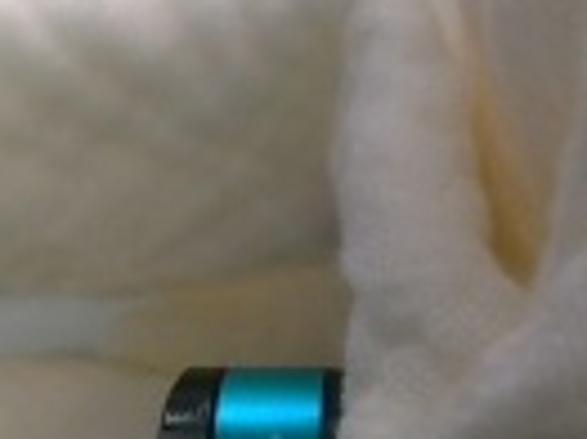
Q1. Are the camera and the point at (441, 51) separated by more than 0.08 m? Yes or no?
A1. Yes

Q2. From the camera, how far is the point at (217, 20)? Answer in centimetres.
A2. 11.2 cm

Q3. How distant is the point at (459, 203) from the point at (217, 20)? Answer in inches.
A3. 1.5 in

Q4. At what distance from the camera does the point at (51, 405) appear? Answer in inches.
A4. 4.8 in

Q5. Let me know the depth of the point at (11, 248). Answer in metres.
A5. 0.129 m

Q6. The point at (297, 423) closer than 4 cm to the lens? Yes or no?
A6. No

